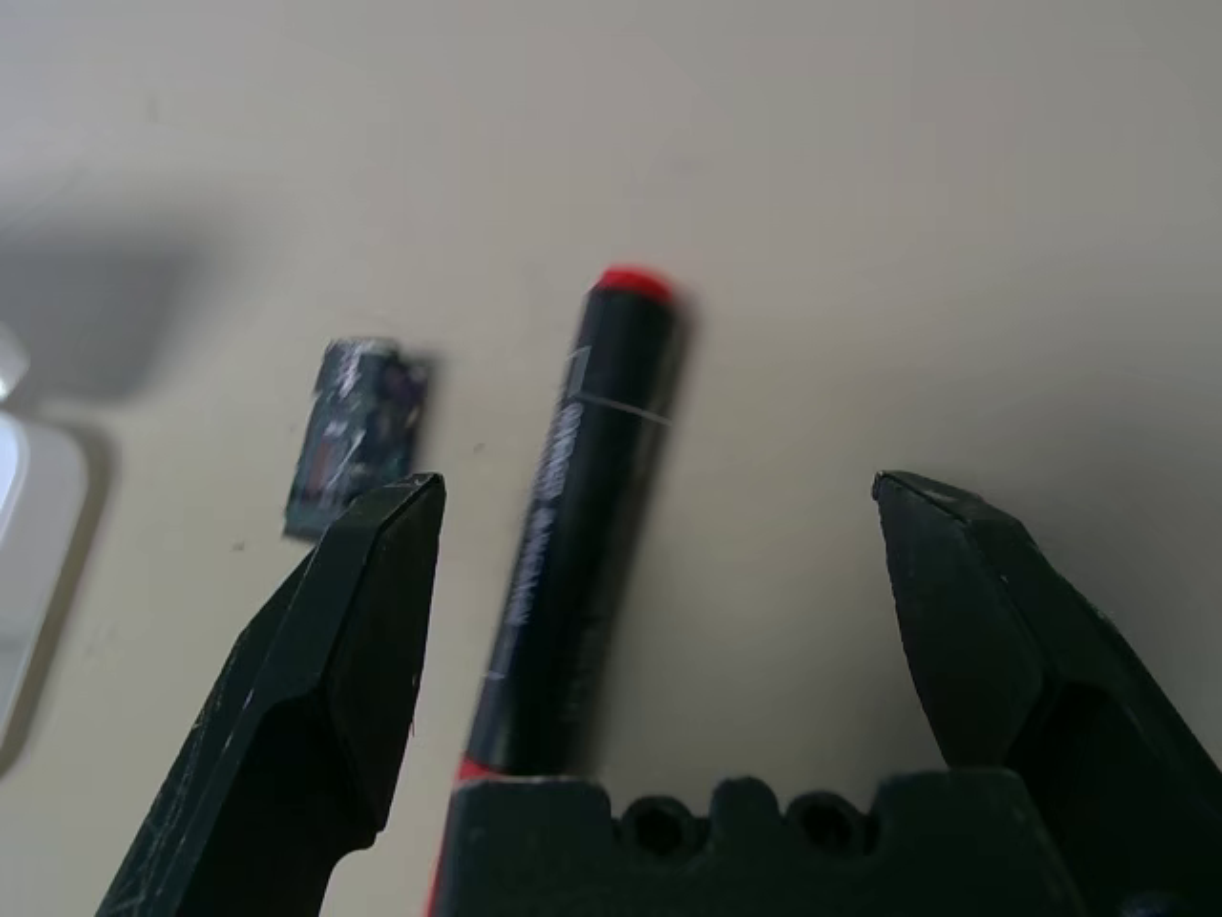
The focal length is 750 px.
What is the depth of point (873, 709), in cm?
12.8
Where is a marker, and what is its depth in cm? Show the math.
Position in the image: (608, 421)
Edge pixels: (525, 517), (630, 546)
Size in pixels = √((630 - 525)² + (546 - 517)²) = 109 px
Actual size ≈ 2.1 cm
Distance = focal length × actual size / size in pixels = 750 × 2.1 / 109 = 14.4 cm
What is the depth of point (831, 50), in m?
0.166
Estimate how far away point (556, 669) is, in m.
0.132
